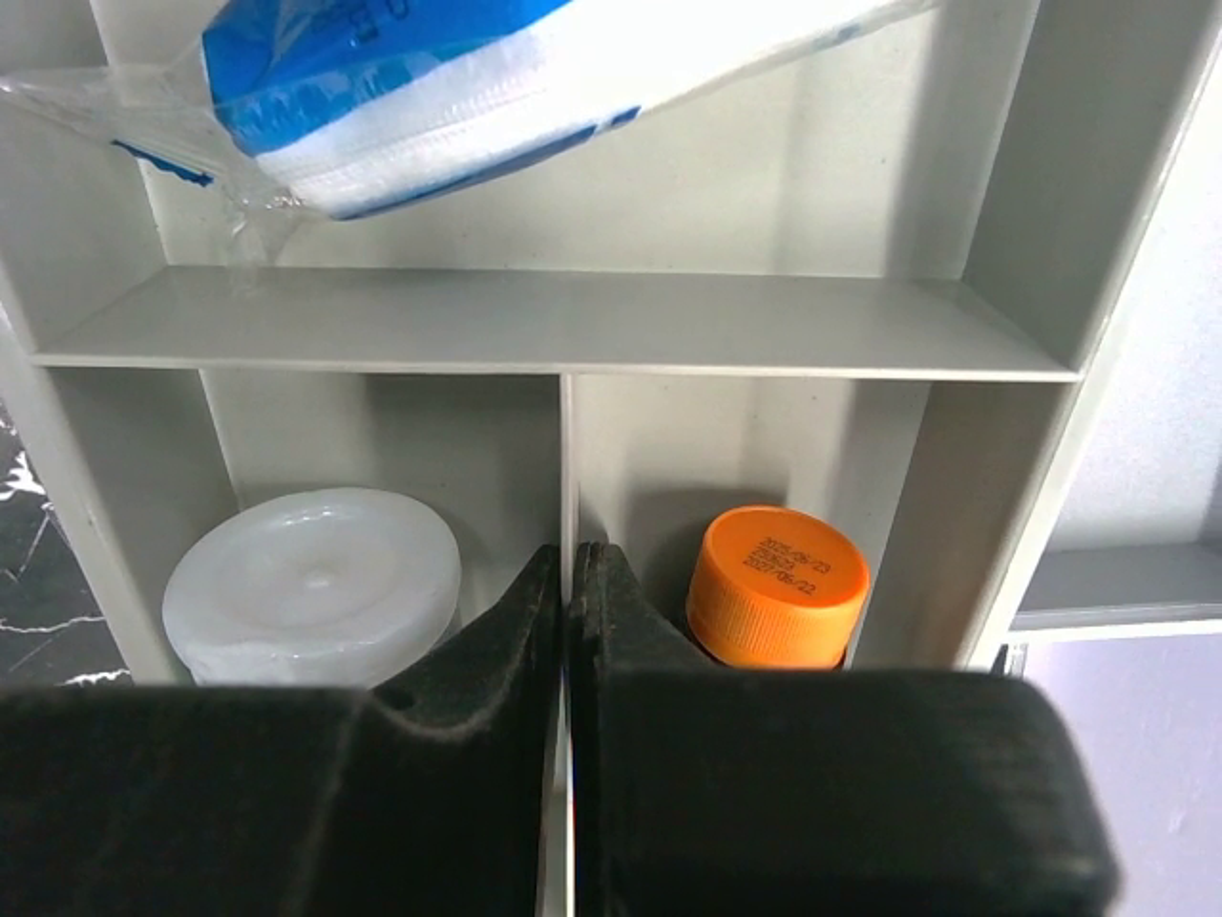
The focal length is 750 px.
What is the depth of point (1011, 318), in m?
0.12
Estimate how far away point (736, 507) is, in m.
0.16
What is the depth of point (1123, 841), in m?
0.53
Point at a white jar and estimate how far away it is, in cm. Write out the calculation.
Position in the image: (325, 587)
Edges: (169, 585), (457, 589)
Apparent span = sqrt((457 - 169)^2 + (589 - 585)^2) = 288 px
Physical span: about 4.4 cm
Depth = focal length * physical span / apparent span = 750 * 4.4 / 288 = 11.5 cm
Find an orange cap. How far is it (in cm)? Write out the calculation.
Position in the image: (783, 581)
Edges: (697, 569), (857, 614)
Apparent span = sqrt((857 - 697)^2 + (614 - 569)^2) = 166 px
Physical span: about 2.9 cm
Depth = focal length * physical span / apparent span = 750 * 2.9 / 166 = 13.1 cm
